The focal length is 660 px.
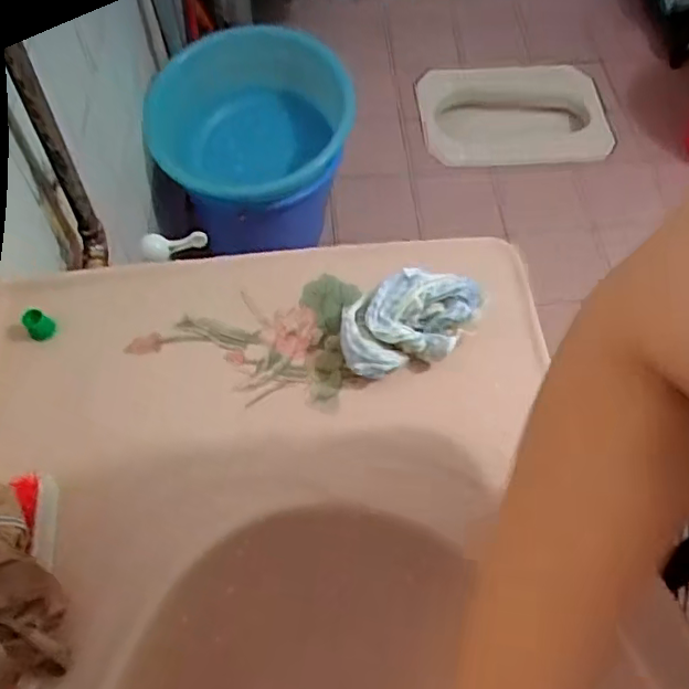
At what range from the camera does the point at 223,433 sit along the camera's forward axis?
0.446m

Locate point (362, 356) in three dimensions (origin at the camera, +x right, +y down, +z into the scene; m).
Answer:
(0.012, 0.008, 0.440)

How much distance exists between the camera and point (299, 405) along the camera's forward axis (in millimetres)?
448

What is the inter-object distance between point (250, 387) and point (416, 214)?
1.133m

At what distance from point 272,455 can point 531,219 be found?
1.150 meters

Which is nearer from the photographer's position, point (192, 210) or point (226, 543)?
point (226, 543)

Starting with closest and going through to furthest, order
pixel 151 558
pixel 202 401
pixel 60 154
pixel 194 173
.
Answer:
1. pixel 151 558
2. pixel 202 401
3. pixel 60 154
4. pixel 194 173

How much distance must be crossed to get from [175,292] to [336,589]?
0.242 m

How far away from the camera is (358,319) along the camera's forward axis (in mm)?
450

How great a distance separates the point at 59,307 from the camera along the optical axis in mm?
502

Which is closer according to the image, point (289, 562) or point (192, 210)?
point (289, 562)

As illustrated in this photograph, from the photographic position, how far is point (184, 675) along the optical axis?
42.8cm

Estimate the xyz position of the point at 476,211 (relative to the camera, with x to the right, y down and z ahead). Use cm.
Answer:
(28.8, -29.0, 144.3)

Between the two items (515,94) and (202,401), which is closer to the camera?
(202,401)

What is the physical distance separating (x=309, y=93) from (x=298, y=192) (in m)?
0.171

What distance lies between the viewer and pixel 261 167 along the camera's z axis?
3.825 ft

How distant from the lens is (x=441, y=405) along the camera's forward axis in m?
0.446

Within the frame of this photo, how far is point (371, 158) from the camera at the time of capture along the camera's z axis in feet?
4.708

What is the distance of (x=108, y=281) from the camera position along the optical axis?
506 mm

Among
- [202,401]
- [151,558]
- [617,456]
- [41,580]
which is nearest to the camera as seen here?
[617,456]

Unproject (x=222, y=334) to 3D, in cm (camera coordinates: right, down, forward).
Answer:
(-8.9, -0.8, 48.3)

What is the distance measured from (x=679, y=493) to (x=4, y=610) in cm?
34.0

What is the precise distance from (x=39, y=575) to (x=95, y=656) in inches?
2.50
